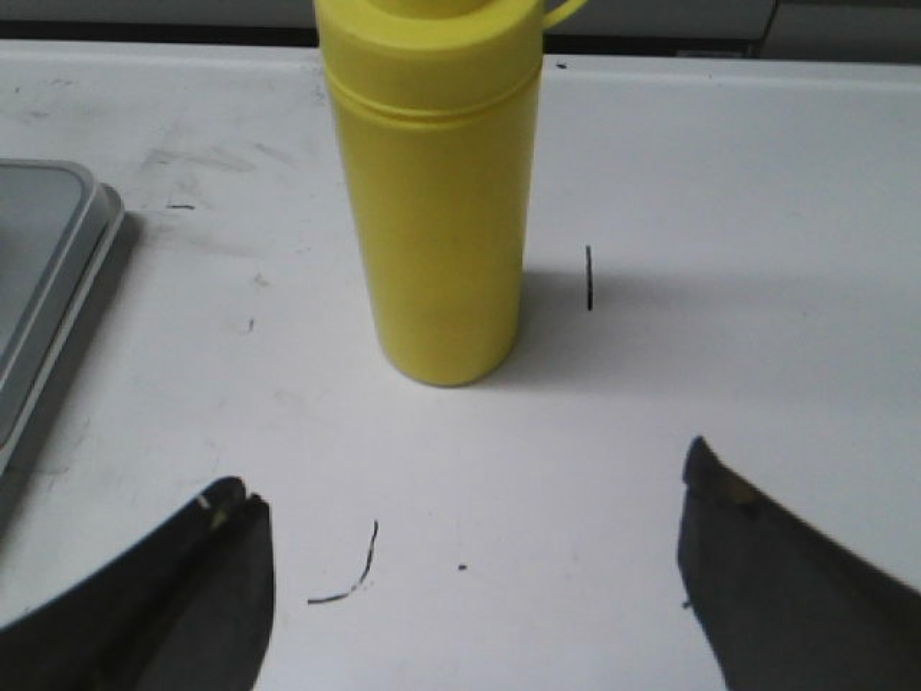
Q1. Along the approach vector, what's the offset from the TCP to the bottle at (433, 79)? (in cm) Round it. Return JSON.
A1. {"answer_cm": 9}

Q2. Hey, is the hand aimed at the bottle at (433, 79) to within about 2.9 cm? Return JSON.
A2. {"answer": false}

